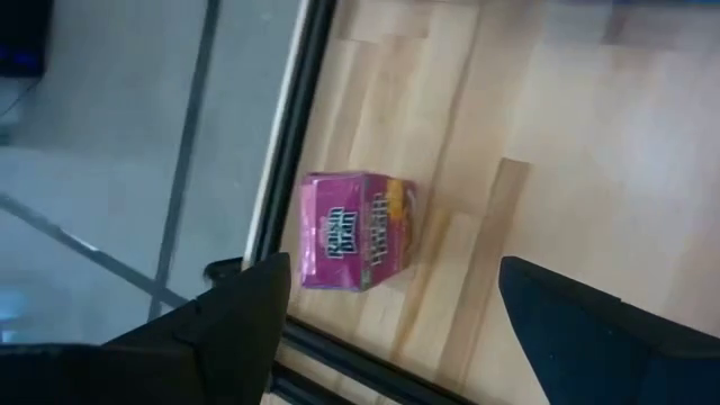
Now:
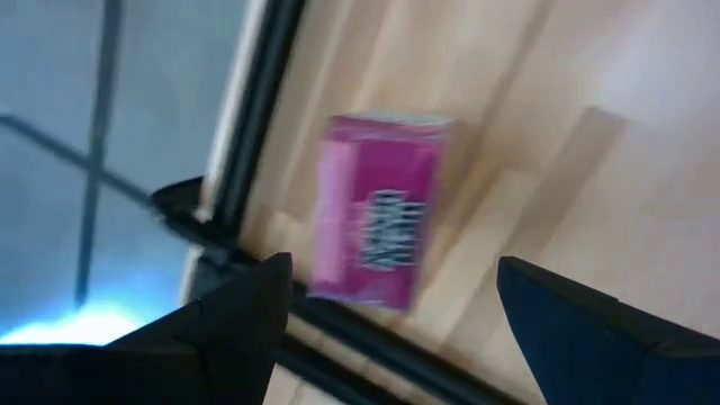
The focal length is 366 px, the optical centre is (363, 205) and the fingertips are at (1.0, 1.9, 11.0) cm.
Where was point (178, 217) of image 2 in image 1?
[223, 278]
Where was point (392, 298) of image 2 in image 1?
[349, 281]
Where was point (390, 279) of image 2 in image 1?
[345, 264]
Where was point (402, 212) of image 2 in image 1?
[344, 218]
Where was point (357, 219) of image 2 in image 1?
[322, 228]
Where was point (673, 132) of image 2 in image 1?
[564, 169]
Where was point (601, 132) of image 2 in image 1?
[514, 175]
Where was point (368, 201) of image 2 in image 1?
[327, 216]
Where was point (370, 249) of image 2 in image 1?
[331, 245]
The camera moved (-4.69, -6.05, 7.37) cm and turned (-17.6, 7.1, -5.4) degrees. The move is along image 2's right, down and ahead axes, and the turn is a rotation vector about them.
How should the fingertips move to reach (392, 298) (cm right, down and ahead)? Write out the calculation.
In image 1: (349, 281)
Lens distortion: small
With the camera's turn undone = (349, 281) rotated by (17.6, -7.1, 5.4) degrees = (302, 164)
Disparity in y = 164 - 298 = -134 px
Pixels from centre = 164 - 205 = -41 px
Depth = (focal length * move down - pixels from centre * move ahead) / disparity = (366 * (-6.05) - (-41) * 7.37) / (-134) = (-2214.3 - (-302.17)) / (-134) = -1912.13 / (-134) = 14.3 cm
Right of the camera = (x - centre x) * depth / focal length = (392 - 363) * 14.3 / 366 = 1.1 cm
Down from the camera = (y - centre y) * depth / focal length = (298 - 205) * 14.3 / 366 = 3.6 cm
Offset = (right, down, depth) - fingertips = (1.1, 3.6, 14.3) - (1.0, 1.9, 11.0) = (0.1, 1.7, 3.3) cm
Between the fingers? no
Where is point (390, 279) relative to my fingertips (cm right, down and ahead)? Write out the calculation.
In image 1: (345, 264)
Lens distortion: small
With the camera's turn undone = (345, 264) rotated by (17.6, -7.1, 5.4) degrees = (299, 147)
Disparity in y = 147 - 279 = -132 px
Pixels from centre = 147 - 205 = -58 px
Depth = (focal length * move down - pixels from centre * move ahead) / disparity = (366 * (-6.05) - (-58) * 7.37) / (-132) = (-2214.3 - (-427.46)) / (-132) = -1786.84 / (-132) = 13.5 cm
Right of the camera = (x - centre x) * depth / focal length = (390 - 363) * 13.5 / 366 = 1.0 cm
Down from the camera = (y - centre y) * depth / focal length = (279 - 205) * 13.5 / 366 = 2.7 cm
Offset = (right, down, depth) - fingertips = (1.0, 2.7, 13.5) - (1.0, 1.9, 11.0) = (0.0, 0.8, 2.5) cm
Between the fingers? no
